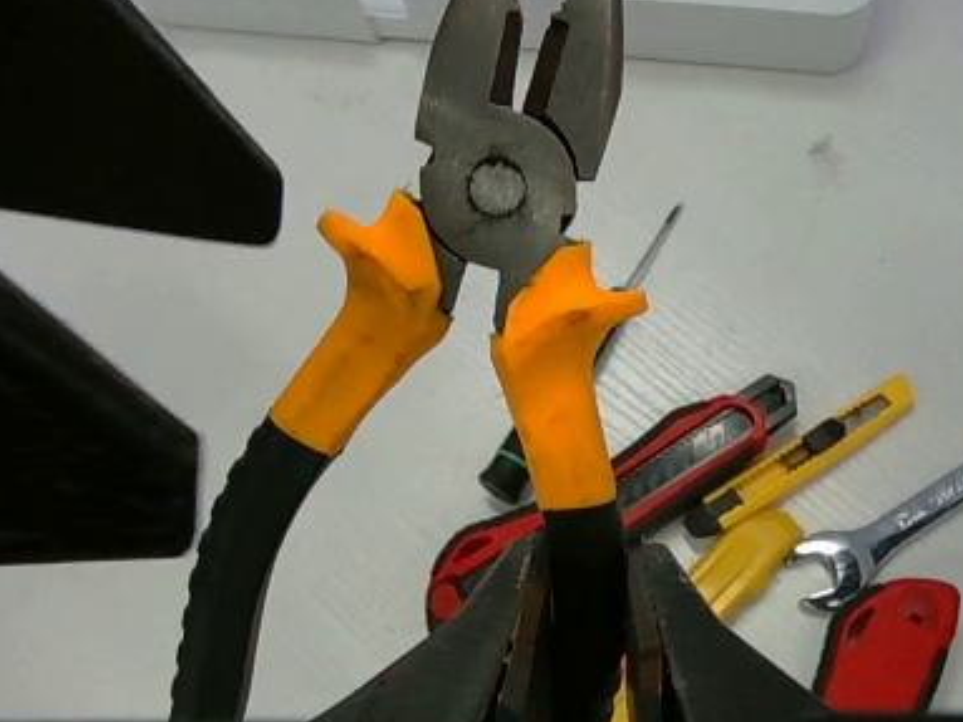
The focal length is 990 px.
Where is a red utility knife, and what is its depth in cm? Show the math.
Location: (888, 640)
Edge pixels: (827, 630), (944, 661)
Size in the image = sqrt((944 - 827)^2 + (661 - 630)^2) = 121 px
Physical size: about 3.8 cm
Distance = focal length * physical size / size in the image = 990 * 3.8 / 121 = 31.1 cm
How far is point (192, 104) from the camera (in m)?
0.15
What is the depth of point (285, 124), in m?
0.46
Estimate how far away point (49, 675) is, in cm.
37.8
